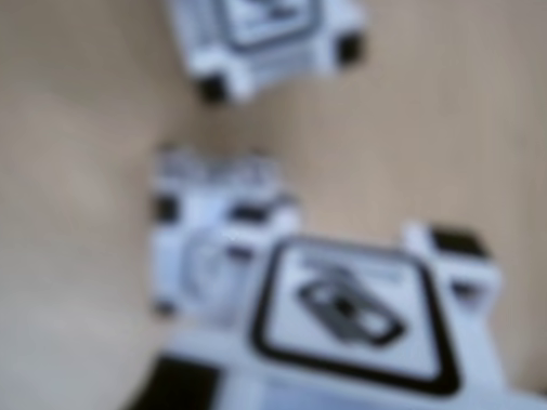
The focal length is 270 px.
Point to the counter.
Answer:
(21, 225)

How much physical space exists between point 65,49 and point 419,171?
211mm

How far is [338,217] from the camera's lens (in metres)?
0.166

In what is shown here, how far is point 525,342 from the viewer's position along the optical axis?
0.605ft

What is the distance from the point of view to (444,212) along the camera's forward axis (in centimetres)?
16.0

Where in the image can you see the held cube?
[346, 321]

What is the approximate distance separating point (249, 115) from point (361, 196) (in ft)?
0.261

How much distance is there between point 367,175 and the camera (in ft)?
0.514

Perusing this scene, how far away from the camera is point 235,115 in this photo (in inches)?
5.94

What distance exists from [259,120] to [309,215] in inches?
2.52

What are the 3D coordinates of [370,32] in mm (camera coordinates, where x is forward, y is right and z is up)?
(133, 46, 81)

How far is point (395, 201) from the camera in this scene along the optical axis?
16.0 centimetres

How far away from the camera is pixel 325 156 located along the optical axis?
15.5cm

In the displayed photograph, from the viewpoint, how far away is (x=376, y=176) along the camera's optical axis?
0.156 m

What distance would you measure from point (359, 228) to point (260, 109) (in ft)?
0.301

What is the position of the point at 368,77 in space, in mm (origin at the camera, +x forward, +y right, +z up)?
(140, 47, 63)
